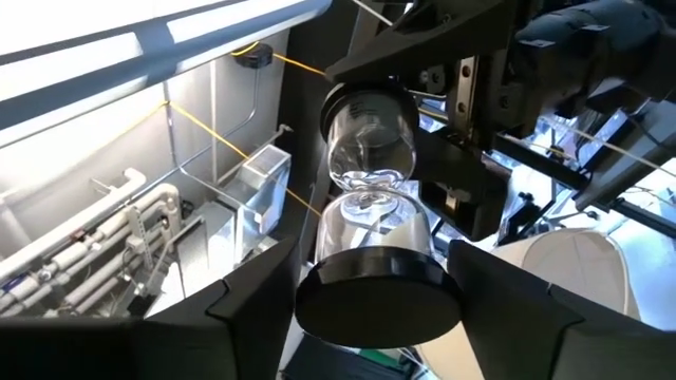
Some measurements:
1. Which of point x=135, y=357 and point x=281, y=263 is at the greater distance from the camera?
Point x=281, y=263
2. Which of point x=86, y=234 and point x=626, y=135 is at the greater distance from the camera?
Point x=86, y=234
3. Which of point x=477, y=348 and point x=233, y=187 is at the greater distance from the camera?
Point x=233, y=187
4. Depth of point x=462, y=121 from the viewer, in millimeters? No need to be exact.
Approx. 197 mm
5. Find the real distance, not the image one, between point x=233, y=187 and point x=477, y=348. In millimeters, please. No need to be exact.
Approx. 3923 mm
